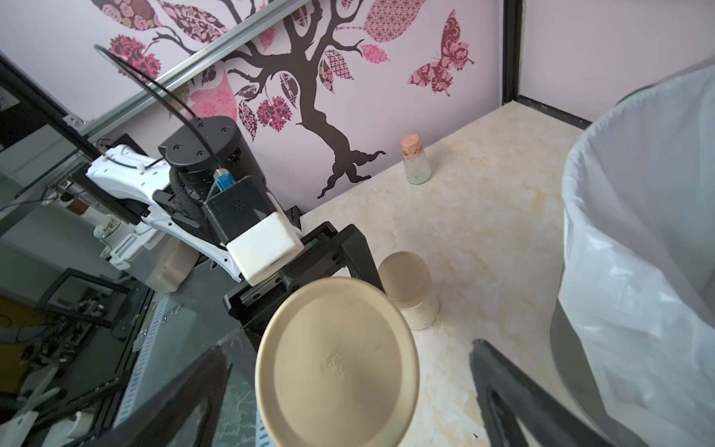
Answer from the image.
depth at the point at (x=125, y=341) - 73.1 cm.
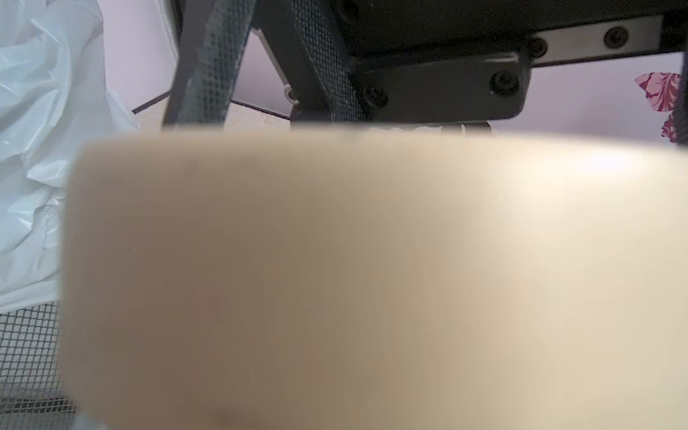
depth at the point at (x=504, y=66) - 11.0 cm.
